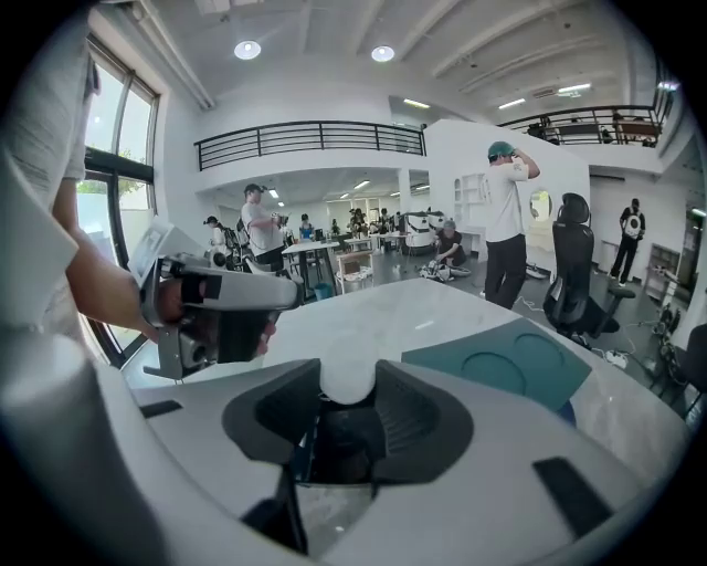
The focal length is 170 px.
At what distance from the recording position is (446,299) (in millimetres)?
519

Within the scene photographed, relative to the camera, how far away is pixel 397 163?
3.860 metres

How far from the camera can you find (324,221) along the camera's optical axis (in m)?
5.090

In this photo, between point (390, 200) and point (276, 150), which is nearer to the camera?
point (276, 150)

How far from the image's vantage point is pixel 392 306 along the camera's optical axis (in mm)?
524

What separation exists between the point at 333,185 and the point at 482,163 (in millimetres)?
4062

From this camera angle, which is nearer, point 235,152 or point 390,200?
point 235,152

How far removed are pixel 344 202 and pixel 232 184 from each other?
3180mm

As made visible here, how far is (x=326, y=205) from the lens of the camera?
5079 mm

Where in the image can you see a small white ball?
[348,373]

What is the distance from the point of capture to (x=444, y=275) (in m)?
2.369

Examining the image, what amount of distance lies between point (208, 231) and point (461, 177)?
6.262 metres

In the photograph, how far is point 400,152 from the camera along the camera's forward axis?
387.0cm

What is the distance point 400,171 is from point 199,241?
5.302m

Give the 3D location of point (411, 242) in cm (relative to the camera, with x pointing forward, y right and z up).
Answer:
(362.7, 137.1, 81.7)

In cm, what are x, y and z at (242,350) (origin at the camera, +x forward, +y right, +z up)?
(14.6, -11.3, -7.5)

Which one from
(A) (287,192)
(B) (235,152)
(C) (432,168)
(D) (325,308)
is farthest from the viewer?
(A) (287,192)

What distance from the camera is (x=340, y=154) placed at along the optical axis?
349.7cm
